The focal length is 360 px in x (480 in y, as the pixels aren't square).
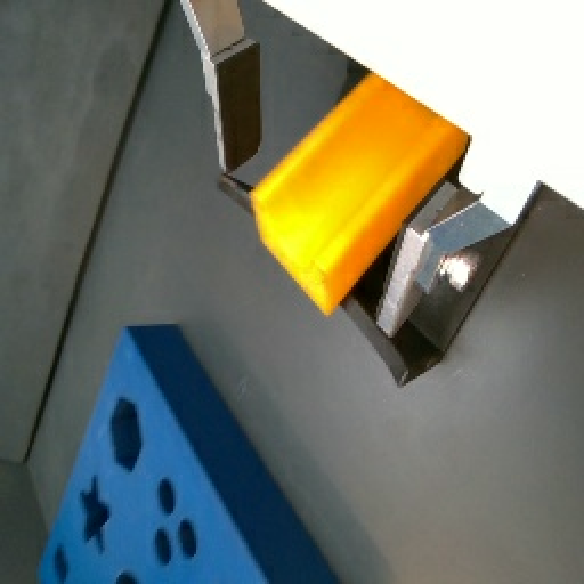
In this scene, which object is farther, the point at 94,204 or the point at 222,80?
the point at 94,204

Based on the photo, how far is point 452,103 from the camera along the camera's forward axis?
7.2cm

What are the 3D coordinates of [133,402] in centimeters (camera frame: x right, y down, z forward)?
(-12.3, 6.6, 28.9)

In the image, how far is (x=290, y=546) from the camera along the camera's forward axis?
22.1cm

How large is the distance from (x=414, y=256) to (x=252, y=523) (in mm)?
166

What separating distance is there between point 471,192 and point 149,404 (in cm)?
23.1

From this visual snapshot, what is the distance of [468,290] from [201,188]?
8.43 inches

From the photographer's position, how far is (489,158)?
86 millimetres

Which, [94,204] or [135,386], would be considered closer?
[135,386]

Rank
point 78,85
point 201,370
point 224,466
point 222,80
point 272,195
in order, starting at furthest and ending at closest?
1. point 78,85
2. point 201,370
3. point 224,466
4. point 272,195
5. point 222,80

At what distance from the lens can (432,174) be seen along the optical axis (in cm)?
16.3

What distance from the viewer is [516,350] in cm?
17.6

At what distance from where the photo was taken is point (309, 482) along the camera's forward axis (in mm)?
238

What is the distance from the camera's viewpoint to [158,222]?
0.33 metres

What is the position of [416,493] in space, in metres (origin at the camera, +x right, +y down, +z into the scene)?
(0.074, 0.084, 0.200)

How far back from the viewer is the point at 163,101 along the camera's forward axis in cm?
33.4

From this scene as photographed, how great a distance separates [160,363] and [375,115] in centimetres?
19.8

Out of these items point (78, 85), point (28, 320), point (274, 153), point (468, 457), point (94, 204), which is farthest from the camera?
point (28, 320)

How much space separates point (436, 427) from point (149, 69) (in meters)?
0.34

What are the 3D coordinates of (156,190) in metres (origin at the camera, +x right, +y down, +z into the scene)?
(-0.122, -0.074, 0.336)

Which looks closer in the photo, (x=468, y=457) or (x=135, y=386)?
(x=468, y=457)

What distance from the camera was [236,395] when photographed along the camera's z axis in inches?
10.83
